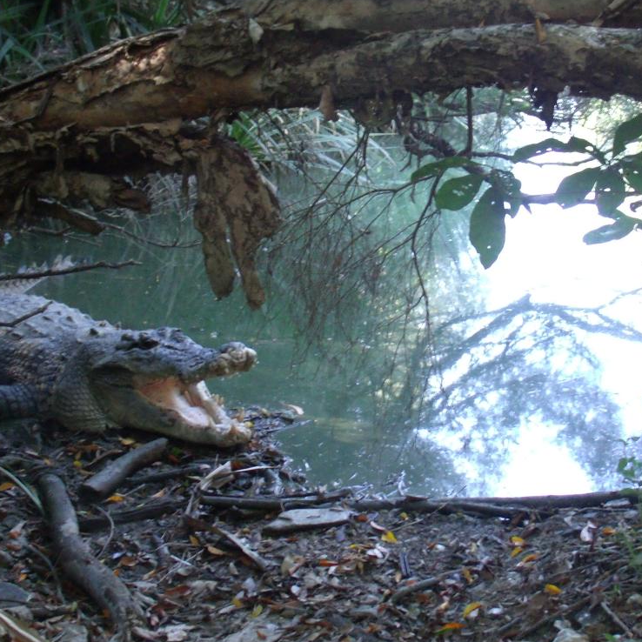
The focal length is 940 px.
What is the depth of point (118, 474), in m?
3.703
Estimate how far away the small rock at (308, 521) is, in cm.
318.8
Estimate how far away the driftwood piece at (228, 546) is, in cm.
303.7
